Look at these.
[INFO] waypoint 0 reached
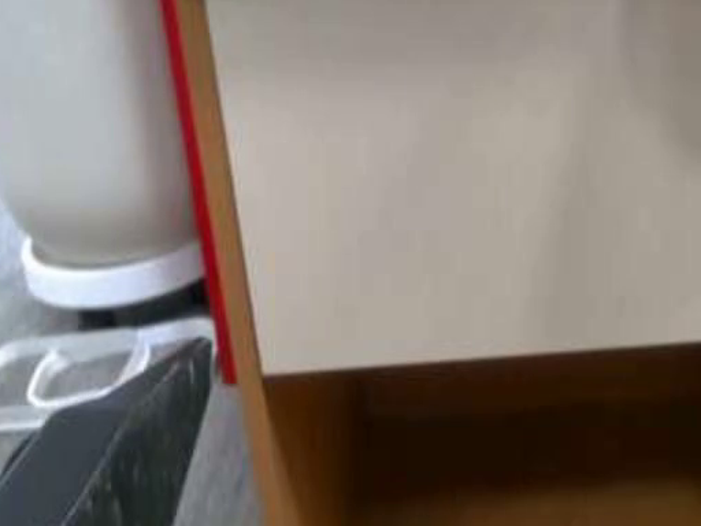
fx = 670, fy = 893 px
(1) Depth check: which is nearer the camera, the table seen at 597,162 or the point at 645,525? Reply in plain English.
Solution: That would be the table seen at 597,162.
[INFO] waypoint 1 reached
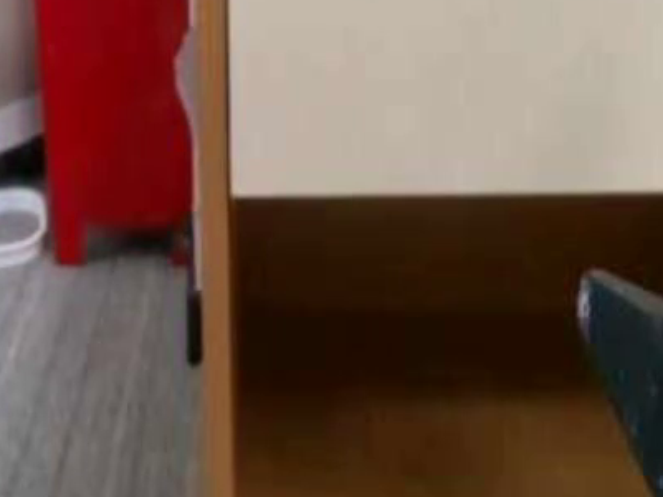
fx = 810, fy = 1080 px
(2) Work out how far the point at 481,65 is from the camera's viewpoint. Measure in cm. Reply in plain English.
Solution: Somewhere near 34.5 centimetres.
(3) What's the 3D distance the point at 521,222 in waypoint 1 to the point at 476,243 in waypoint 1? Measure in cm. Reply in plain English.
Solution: My estimate is 3.7 centimetres.
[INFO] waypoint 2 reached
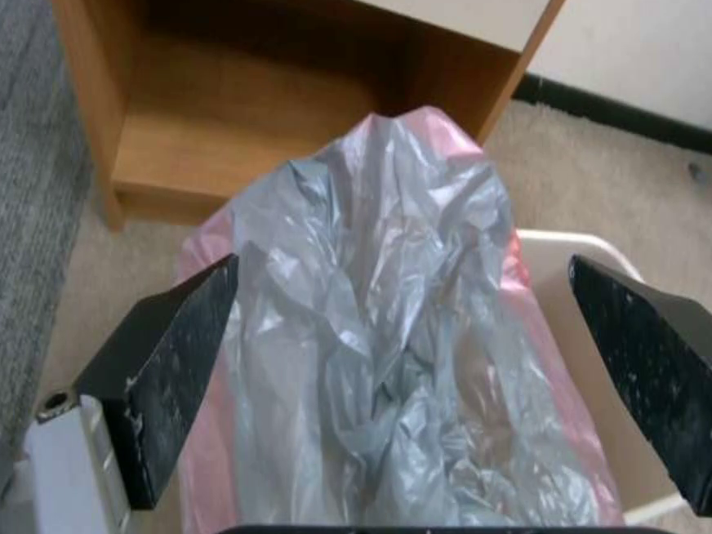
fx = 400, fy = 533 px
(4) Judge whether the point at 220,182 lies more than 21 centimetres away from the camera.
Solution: Yes
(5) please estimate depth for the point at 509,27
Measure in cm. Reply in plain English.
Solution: It's 34.0 centimetres away.
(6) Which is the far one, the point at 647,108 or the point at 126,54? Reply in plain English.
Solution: That's the point at 647,108.
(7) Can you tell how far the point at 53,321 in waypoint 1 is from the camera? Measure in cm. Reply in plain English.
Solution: I'd estimate 81.6 centimetres.
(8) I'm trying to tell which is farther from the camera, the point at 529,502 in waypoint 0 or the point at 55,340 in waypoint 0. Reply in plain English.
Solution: Farther: the point at 55,340 in waypoint 0
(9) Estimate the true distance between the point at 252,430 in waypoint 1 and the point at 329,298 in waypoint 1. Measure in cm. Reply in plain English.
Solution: Estimated: 15.6 centimetres.
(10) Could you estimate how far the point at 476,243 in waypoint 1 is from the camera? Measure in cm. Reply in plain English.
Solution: The camera is 71.5 centimetres from the point at 476,243 in waypoint 1.
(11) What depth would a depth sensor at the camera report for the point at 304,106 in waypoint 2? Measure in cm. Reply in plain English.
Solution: About 54.8 centimetres from the camera.
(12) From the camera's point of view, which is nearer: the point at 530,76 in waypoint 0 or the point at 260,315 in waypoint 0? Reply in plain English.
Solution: The point at 530,76 in waypoint 0 is closest.
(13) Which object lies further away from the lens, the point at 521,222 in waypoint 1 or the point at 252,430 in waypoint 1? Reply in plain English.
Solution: The point at 521,222 in waypoint 1.
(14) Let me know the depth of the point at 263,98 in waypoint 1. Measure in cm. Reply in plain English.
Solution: It's about 33.9 centimetres away.
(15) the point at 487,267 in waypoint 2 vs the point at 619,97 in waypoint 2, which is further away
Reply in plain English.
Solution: The more distant is the point at 619,97 in waypoint 2.
